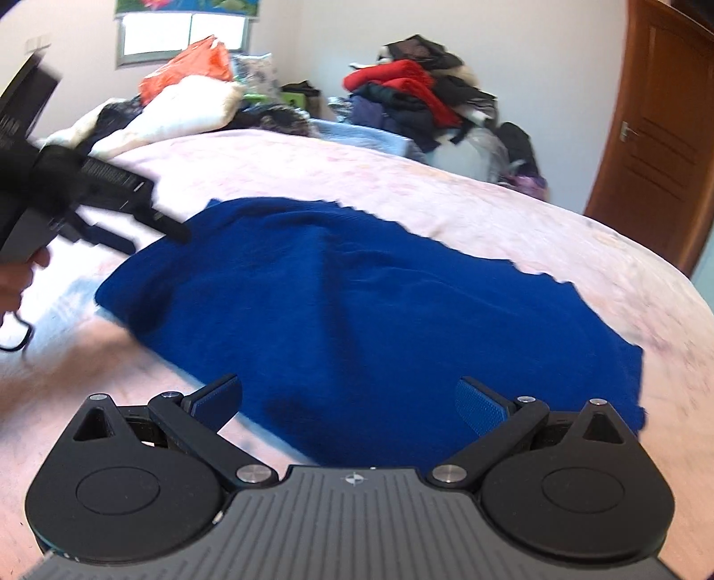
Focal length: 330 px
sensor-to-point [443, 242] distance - 36.7 centimeters
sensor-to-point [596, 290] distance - 32.8 centimeters
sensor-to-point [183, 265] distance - 25.1 centimeters
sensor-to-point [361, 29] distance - 200.4 centimeters
